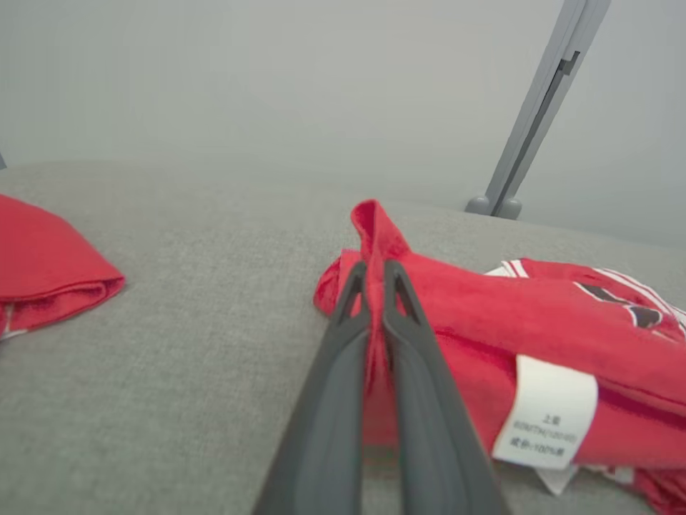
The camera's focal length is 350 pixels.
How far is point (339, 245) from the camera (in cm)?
28.2
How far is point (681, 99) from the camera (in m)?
0.547
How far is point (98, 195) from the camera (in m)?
0.289
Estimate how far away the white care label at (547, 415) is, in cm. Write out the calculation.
Real size ~ 4.2 cm
Edges: (534, 467), (560, 366)
Apparent size = sqrt((560 - 534)**2 + (467 - 366)**2) = 104 px
Distance from the camera = focal length * real size / apparent size = 350 * 4.2 / 104 = 14.1 cm
